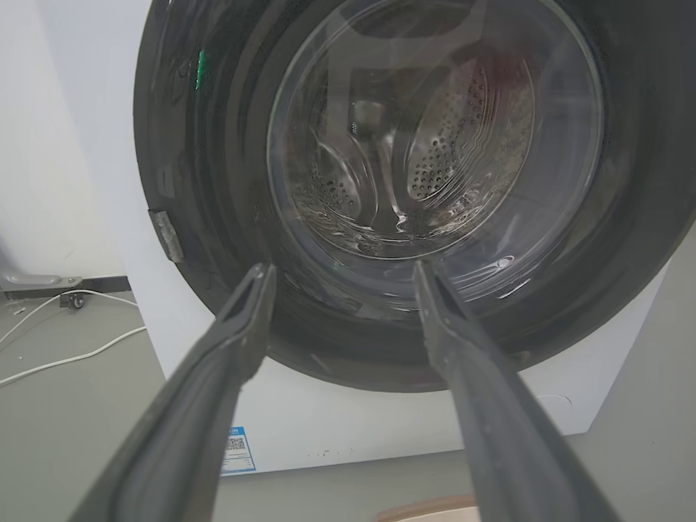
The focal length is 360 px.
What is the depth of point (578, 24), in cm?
27.0
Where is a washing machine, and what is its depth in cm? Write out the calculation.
Location: (333, 138)
Endpoints: (115, 236), (683, 236)
Span in the image = 683 − 115 = 568 px
True span ≈ 53.5 cm
Depth = focal length × true span ÷ span in the image = 360 × 53.5 ÷ 568 = 33.9 cm
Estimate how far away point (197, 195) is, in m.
0.29
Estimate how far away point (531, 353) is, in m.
0.38
